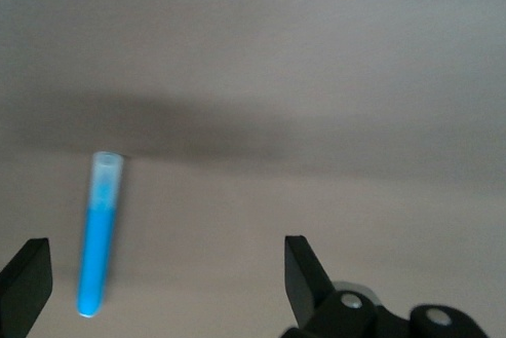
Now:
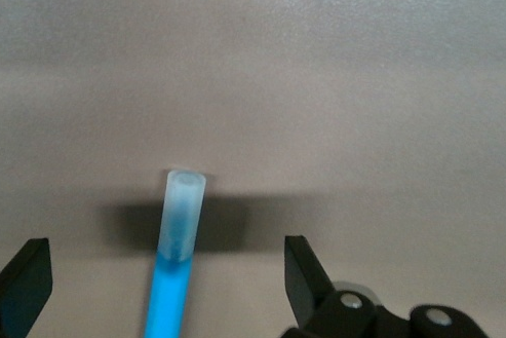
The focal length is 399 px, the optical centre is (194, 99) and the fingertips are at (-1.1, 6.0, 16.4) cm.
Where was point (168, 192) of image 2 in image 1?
[93, 167]
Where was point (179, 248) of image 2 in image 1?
[103, 203]
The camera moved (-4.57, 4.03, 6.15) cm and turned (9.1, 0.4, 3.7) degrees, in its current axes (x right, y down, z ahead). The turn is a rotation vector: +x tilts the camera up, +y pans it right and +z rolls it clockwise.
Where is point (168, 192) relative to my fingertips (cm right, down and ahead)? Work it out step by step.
Match in image 1: (93, 167)
Lens distortion: small
With the camera's turn undone = (93, 167) rotated by (-9.1, -0.4, -3.7) degrees = (93, 242)
Disparity in x = 93 - 168 = -75 px
Pixels from centre = 93 - 194 = -101 px
Depth = (focal length * move right - pixels from centre * move ahead) / disparity = (399 * (-4.57) - (-101) * 6.15) / (-75) = (-1823.43 - (-621.15)) / (-75) = -1202.28 / (-75) = 16.0 cm
Right of the camera = (x - centre x) * depth / focal length = (168 - 194) * 16.0 / 399 = -1.0 cm
Down from the camera = (y - centre y) * depth / focal length = (192 - 99) * 16.0 / 399 = 3.7 cm
From the fingertips = (right, down, depth) - fingertips = (-1.0, 3.7, 16.0) - (-1.1, 6.0, 16.4) = (0.1, -2.3, -0.4) cm
If I closed now, would that point be between the fingertips? no
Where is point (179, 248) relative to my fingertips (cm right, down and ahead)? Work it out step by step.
Match in image 1: (103, 203)
Lens distortion: small
With the camera's turn undone = (103, 203) rotated by (-9.1, -0.4, -3.7) degrees = (104, 281)
Disparity in x = 104 - 179 = -75 px
Pixels from centre = 104 - 194 = -90 px
Depth = (focal length * move right - pixels from centre * move ahead) / disparity = (399 * (-4.57) - (-90) * 6.15) / (-75) = (-1823.43 - (-553.5)) / (-75) = -1269.93 / (-75) = 16.9 cm
Right of the camera = (x - centre x) * depth / focal length = (179 - 194) * 16.9 / 399 = -0.6 cm
Down from the camera = (y - centre y) * depth / focal length = (248 - 99) * 16.9 / 399 = 6.3 cm
From the fingertips = (right, down, depth) - fingertips = (-0.6, 6.3, 16.9) - (-1.1, 6.0, 16.4) = (0.5, 0.3, 0.5) cm
If I closed now, would that point be between the fingertips? yes
